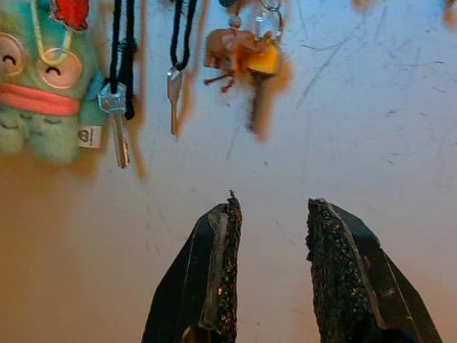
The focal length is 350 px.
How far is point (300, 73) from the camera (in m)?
0.18
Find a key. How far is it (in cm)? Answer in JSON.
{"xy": [174, 75], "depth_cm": 20.6}
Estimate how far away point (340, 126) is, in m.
0.18
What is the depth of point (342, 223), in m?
0.09
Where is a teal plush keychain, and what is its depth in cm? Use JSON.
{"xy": [32, 78], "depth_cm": 19.7}
